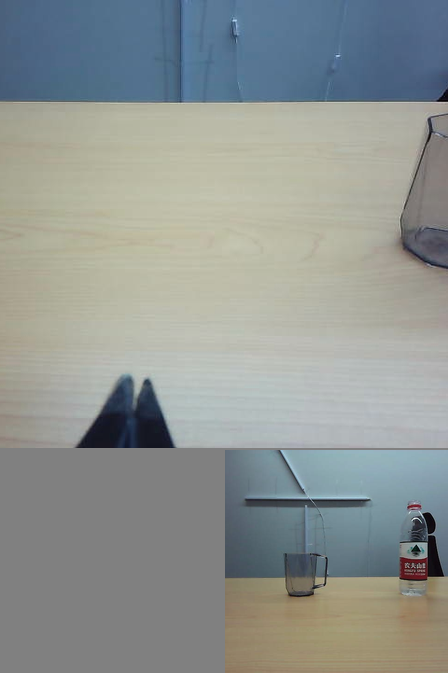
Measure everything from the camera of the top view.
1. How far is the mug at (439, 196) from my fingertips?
approx. 295 millimeters
